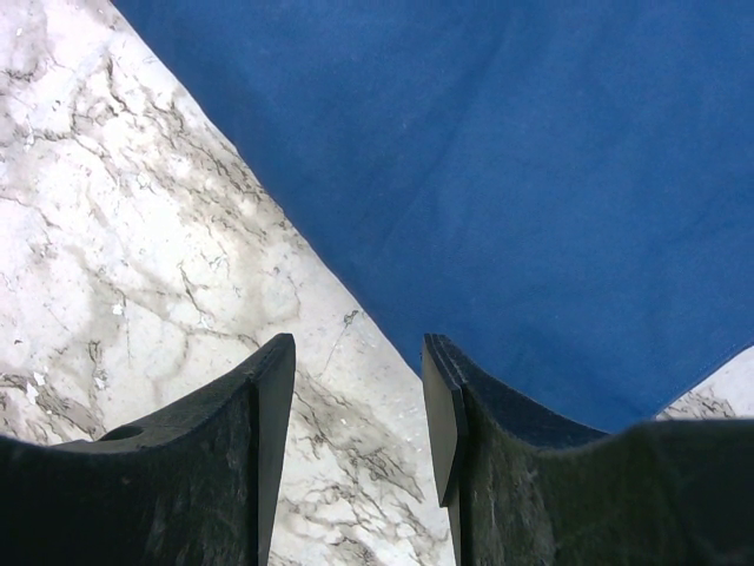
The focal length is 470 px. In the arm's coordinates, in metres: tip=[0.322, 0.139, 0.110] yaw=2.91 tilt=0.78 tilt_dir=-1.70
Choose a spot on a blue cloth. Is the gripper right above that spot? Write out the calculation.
Blue cloth: pixel (520, 176)
Spot straight below the gripper: (377, 308)
Offset right in the image ~ 0.065 m
Offset up in the image ~ 0.060 m
Image right, in the arm's axes = (cos(yaw), sin(yaw)) = (cos(2.91), sin(2.91)) = (-0.973, 0.230)
Image up, in the arm's axes = (-sin(yaw), cos(yaw)) = (-0.230, -0.973)
Move = offset right * image right + offset up * image up = 0.065 * (-0.973, 0.230) + 0.060 * (-0.230, -0.973) = (-0.077, -0.043) m
New position = tip + move = (0.322, 0.139) + (-0.077, -0.043) = (0.245, 0.096) m
Distance to move = sqrt((-0.077)**2 + (-0.043)**2) = 0.088 m
Lined up (within 0.02 m)? 0.088 >= 0.02, so no
